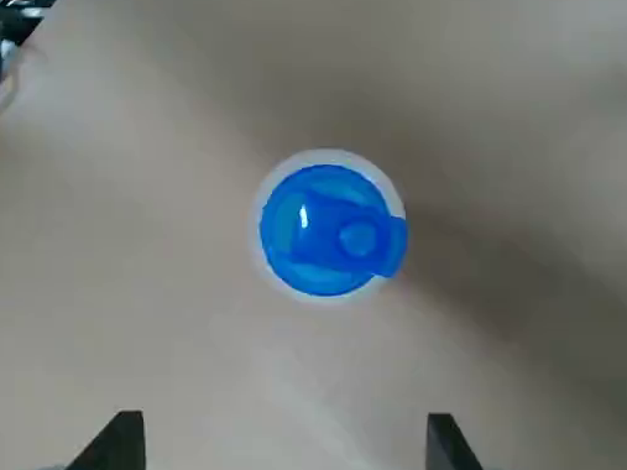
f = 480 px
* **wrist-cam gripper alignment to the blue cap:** Right: 1.5 cm, then up: 5.7 cm.
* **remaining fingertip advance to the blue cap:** 6.5 cm.
